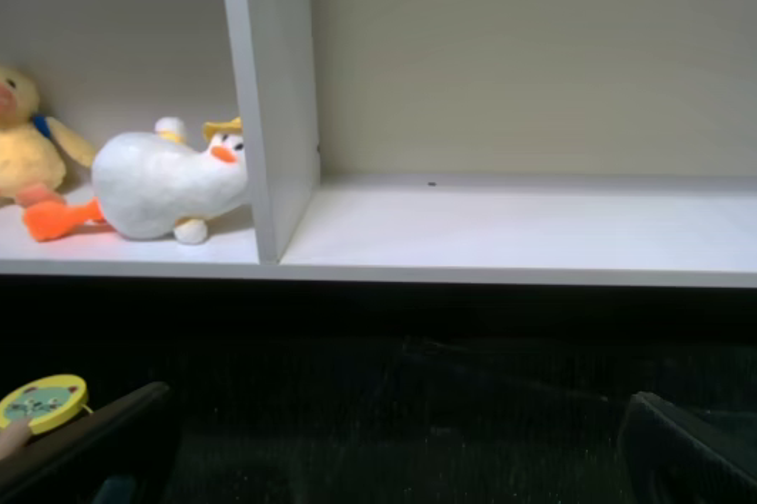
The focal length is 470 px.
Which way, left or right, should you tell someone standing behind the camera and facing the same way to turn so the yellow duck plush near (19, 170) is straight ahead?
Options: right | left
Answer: left
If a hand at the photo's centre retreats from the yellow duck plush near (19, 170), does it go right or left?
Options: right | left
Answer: right
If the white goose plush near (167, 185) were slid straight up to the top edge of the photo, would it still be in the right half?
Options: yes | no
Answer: no
